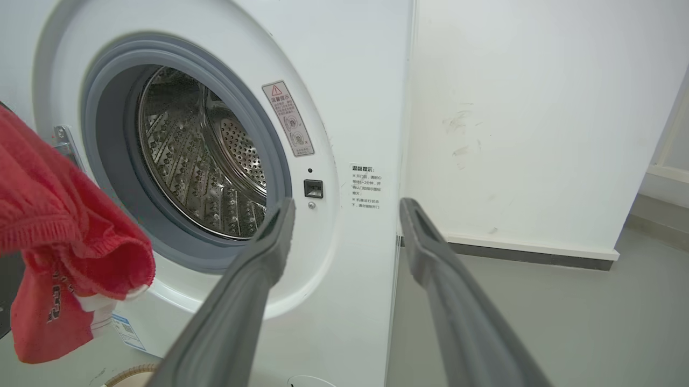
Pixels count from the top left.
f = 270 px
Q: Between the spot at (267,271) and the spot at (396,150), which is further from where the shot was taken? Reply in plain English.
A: The spot at (396,150) is farther.
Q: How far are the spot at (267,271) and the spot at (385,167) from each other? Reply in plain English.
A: Looks like 19.7 centimetres.
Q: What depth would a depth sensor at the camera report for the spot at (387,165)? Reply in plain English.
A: 25.9 centimetres, roughly.
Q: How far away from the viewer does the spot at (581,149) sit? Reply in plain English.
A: It's 72.0 centimetres away.
